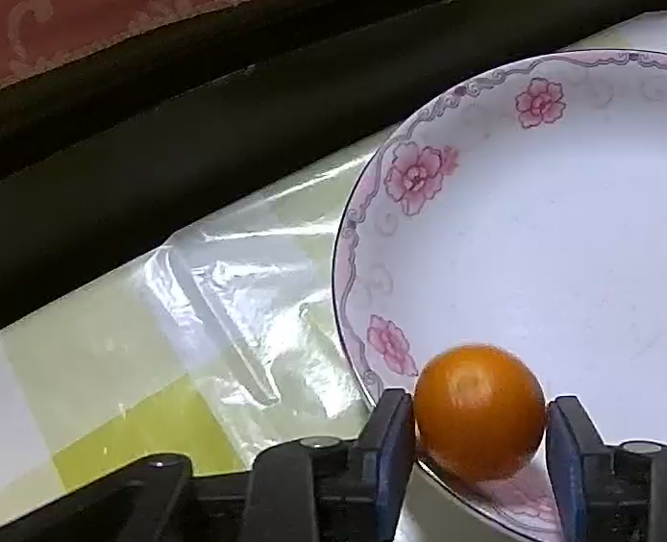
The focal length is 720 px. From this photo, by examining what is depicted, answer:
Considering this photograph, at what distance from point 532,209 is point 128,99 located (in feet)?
0.479

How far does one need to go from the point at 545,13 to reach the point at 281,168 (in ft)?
0.418

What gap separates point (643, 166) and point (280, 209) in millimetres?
134

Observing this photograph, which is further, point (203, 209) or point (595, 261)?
point (203, 209)

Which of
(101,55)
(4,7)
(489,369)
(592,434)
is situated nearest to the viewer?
(592,434)

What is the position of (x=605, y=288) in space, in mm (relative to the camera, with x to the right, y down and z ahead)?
(87, 6, 218)

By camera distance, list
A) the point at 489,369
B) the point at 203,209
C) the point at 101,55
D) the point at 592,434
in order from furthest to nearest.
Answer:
1. the point at 203,209
2. the point at 101,55
3. the point at 489,369
4. the point at 592,434

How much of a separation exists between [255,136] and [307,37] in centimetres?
4.1

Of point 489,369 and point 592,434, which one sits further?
point 489,369

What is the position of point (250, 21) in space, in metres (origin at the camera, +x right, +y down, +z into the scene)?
(-0.032, -0.088, 0.245)

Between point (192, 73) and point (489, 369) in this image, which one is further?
point (192, 73)

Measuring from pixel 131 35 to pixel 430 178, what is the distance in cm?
11.4

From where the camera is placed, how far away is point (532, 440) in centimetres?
14.0

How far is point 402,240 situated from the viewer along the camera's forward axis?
0.227m

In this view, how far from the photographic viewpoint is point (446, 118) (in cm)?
24.0

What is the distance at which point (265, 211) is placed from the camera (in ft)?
0.862

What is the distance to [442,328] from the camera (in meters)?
0.216

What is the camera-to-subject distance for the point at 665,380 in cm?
19.6

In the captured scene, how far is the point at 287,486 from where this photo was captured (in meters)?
0.095

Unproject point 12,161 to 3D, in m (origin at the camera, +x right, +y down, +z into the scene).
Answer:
(-0.113, -0.036, 0.230)

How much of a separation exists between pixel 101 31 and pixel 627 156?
191mm

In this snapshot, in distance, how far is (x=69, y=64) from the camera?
22.7 centimetres

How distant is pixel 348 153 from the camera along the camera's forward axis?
0.274 metres
